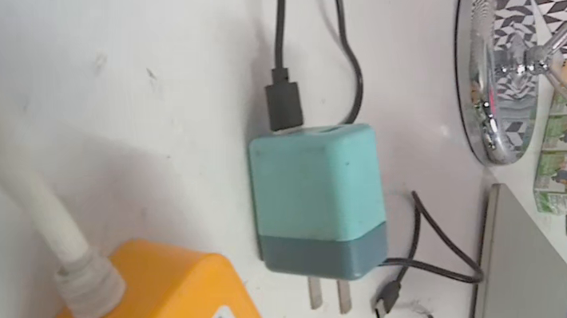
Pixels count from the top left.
- the teal charger near (318, 190) breadth: 2 inches
